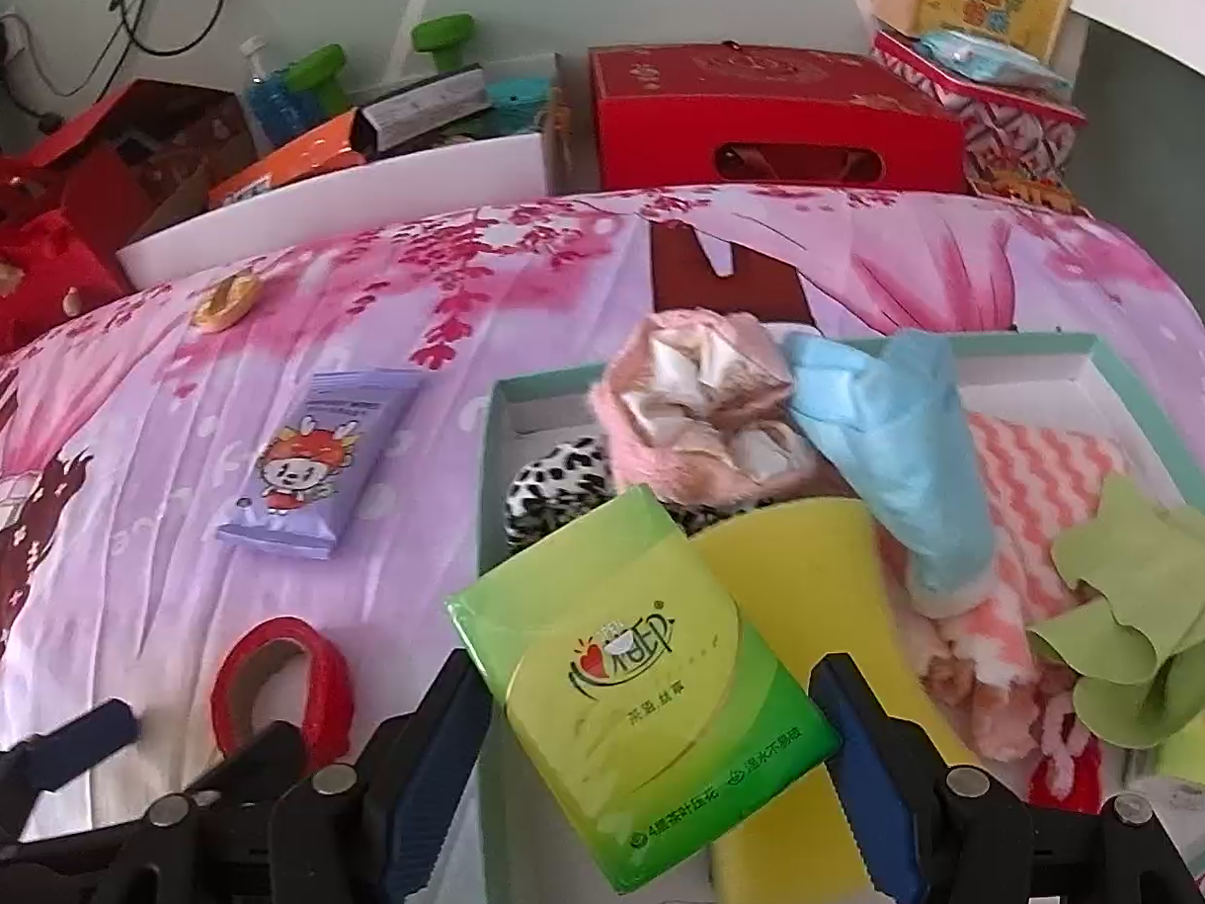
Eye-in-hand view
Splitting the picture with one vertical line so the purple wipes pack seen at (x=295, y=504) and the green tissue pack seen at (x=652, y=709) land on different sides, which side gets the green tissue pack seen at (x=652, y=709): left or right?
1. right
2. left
1.
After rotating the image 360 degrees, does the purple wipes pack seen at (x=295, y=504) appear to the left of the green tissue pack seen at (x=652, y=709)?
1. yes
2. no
1.
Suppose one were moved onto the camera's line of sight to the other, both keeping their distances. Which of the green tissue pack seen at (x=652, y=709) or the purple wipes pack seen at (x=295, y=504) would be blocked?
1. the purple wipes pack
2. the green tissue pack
1.
